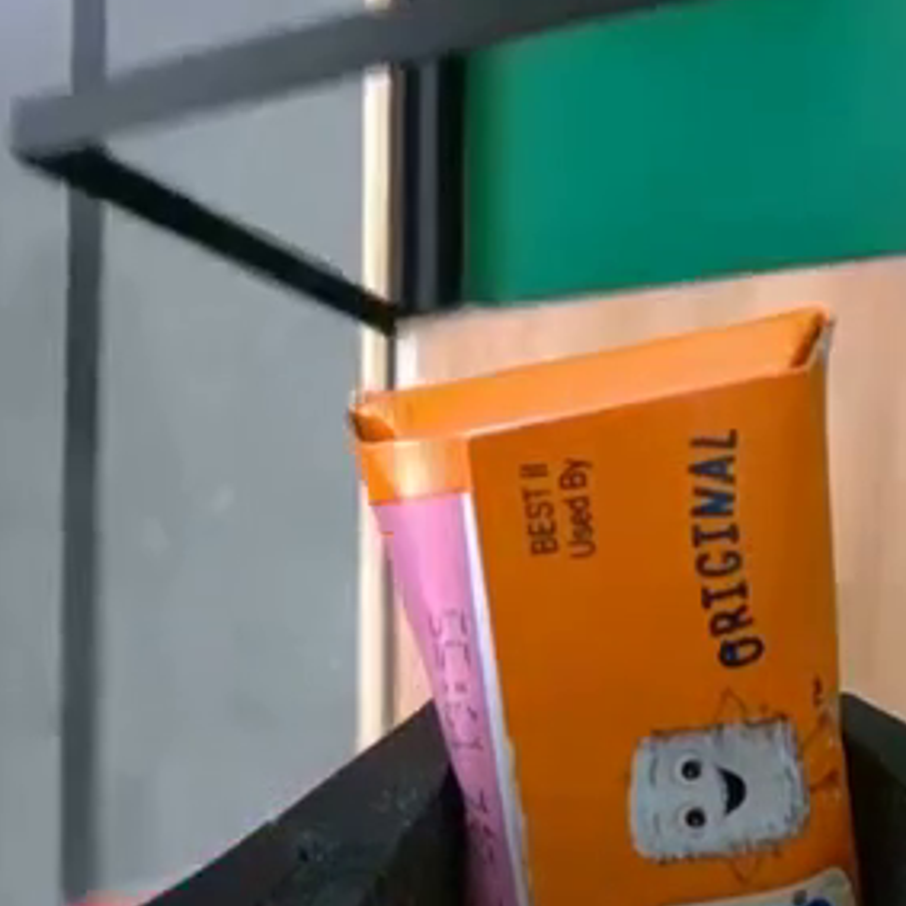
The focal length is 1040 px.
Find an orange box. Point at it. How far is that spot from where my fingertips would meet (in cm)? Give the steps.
Where the fingertips would meet: at (653, 735), depth ≈ 11.0 cm
Orange box: at (600, 491), depth ≈ 7.5 cm
Ahead = object depth − fingertip depth = 7.5 − 11.0 = -3.5 cm
Right of the fingertips ≈ -0.7 cm
Down from the fingertips ≈ -2.4 cm
Total distance = √(ahead² + right² + down²) = √((-3.5)² + (-0.7)² + (-2.4)²) = 4.3 cm
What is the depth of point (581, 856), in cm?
7.9
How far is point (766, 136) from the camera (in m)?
0.312
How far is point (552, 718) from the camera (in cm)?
7.8
